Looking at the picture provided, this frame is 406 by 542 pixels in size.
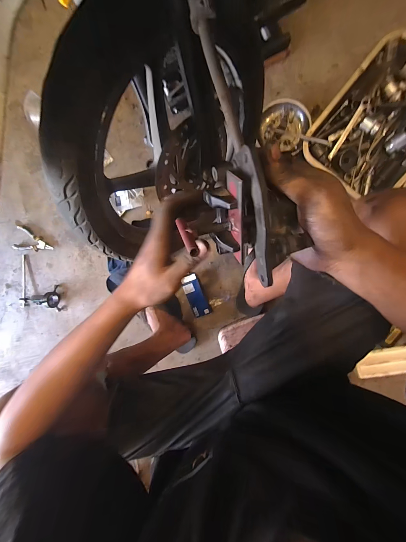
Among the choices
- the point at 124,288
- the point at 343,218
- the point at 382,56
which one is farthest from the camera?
the point at 382,56

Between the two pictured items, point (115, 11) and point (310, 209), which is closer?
point (310, 209)

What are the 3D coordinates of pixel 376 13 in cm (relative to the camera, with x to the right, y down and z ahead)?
(48.7, -72.2, 65.3)

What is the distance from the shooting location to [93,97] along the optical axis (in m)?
0.33

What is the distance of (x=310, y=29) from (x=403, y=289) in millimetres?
844

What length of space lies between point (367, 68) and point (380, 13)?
0.747 feet

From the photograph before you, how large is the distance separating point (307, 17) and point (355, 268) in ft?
2.84

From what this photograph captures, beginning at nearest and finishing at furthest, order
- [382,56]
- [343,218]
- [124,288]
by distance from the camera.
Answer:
1. [343,218]
2. [124,288]
3. [382,56]

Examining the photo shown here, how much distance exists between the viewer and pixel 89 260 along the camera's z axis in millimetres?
820

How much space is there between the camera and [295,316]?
35.4cm

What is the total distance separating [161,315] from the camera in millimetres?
717

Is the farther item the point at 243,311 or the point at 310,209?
the point at 243,311

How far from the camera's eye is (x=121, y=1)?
299 millimetres

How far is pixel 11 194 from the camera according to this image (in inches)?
32.62

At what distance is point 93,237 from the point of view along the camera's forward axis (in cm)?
40.1

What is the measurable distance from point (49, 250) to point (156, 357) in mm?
558

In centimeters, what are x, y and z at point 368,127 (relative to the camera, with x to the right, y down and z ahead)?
(44.7, -38.8, 62.8)

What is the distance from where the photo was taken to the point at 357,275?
0.22 meters

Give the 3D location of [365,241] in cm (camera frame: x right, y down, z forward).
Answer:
(13.7, -2.5, 19.6)

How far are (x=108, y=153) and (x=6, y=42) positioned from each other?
24.59 inches

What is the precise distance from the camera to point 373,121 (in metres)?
0.62

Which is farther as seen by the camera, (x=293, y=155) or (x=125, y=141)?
(x=125, y=141)

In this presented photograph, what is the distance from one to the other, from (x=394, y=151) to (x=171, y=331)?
795mm
